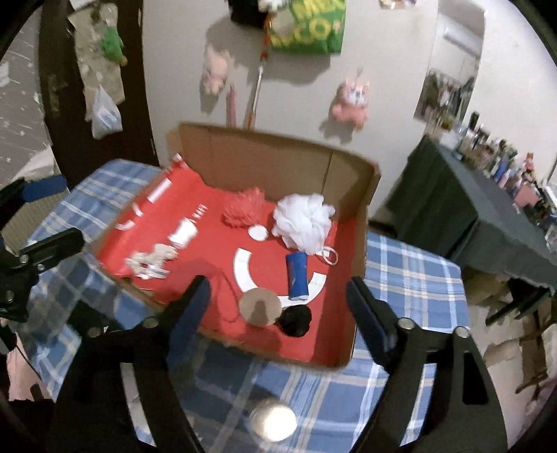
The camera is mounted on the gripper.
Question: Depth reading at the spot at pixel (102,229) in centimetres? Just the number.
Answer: 32.4

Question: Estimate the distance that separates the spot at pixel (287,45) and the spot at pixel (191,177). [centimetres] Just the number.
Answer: 75.9

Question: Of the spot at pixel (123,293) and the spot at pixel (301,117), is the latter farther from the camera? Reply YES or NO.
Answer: YES.

